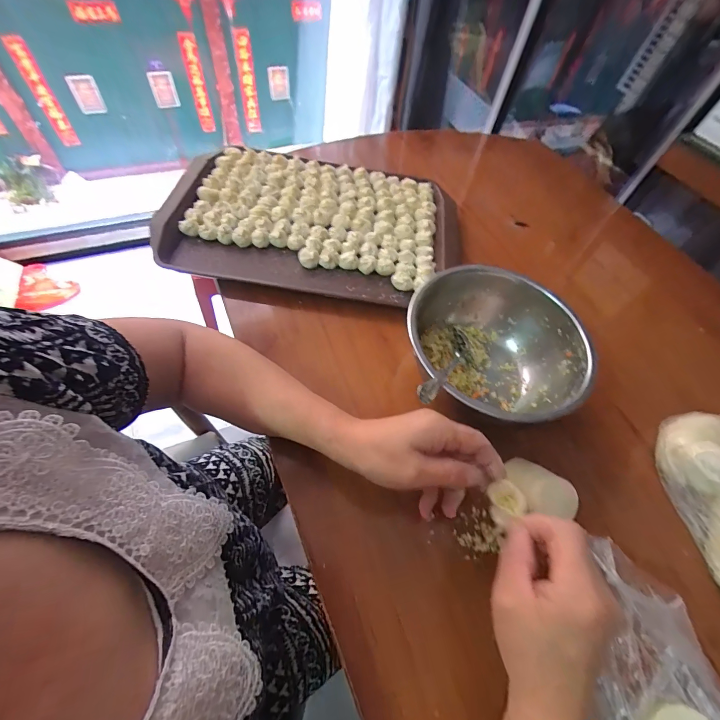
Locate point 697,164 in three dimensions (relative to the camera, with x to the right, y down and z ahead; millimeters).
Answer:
(611, -354, 626)

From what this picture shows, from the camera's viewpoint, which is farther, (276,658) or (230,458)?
(230,458)

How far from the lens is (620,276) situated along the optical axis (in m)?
0.79

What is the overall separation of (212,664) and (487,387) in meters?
0.35

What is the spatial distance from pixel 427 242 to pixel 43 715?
0.54 metres

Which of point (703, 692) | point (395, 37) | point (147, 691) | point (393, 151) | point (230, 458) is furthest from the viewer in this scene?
point (395, 37)

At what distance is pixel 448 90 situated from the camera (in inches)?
50.99

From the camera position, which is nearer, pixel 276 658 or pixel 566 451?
pixel 566 451

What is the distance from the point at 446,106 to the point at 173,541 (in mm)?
1639

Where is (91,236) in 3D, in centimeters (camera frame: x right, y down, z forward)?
(-119.5, -55.0, 154.8)

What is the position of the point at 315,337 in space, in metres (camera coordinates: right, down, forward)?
(-0.061, -0.031, 0.484)

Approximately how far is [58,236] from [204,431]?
1.48 meters

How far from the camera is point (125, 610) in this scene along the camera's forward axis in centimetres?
19.7

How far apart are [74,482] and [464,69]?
58.72 inches

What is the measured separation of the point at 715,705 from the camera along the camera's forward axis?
10.38 inches

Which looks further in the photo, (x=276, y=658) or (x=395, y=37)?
(x=395, y=37)

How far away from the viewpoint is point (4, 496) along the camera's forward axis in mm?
176

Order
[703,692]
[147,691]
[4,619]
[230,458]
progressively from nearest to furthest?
[4,619]
[147,691]
[703,692]
[230,458]

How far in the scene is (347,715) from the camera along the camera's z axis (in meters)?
0.80

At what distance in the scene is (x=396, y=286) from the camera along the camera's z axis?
47.3cm

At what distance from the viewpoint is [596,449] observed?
1.254 feet

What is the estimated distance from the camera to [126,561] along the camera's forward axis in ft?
0.69

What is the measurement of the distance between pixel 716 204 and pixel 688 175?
70 mm
